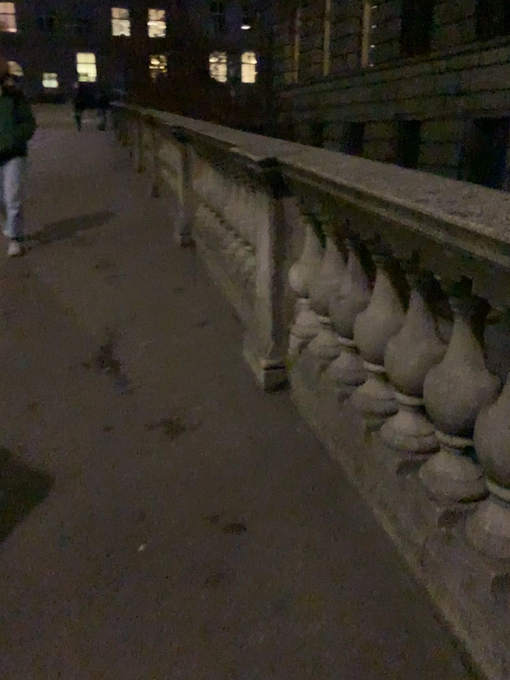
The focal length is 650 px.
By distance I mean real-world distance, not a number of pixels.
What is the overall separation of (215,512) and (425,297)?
99cm

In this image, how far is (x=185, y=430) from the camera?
106 inches

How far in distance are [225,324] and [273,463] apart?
59.5 inches

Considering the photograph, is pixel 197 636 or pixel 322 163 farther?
pixel 322 163

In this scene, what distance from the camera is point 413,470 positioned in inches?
76.8

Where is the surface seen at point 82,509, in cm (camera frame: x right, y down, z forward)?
(-58, 57, 220)

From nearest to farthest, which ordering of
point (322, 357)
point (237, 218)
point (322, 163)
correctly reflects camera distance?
point (322, 163) → point (322, 357) → point (237, 218)

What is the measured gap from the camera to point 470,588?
156 centimetres

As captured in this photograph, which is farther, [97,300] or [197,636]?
[97,300]

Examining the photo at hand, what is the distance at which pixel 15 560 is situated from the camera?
77.6 inches

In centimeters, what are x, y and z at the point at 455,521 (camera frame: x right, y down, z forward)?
(52, 47, 169)

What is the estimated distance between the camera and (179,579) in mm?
1880

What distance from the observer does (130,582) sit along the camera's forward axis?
6.15ft

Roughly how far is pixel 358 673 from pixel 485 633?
1.02 feet

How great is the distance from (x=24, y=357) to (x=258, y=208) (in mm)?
1515

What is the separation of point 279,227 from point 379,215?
112 centimetres

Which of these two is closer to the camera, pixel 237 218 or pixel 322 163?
pixel 322 163

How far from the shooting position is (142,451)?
8.37ft

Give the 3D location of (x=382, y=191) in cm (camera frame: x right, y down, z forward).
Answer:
(34, -40, 173)

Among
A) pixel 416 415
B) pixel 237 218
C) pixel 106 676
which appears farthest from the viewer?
pixel 237 218

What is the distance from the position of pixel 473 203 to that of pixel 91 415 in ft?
6.45

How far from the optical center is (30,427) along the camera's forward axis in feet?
9.06

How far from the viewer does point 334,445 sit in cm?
241
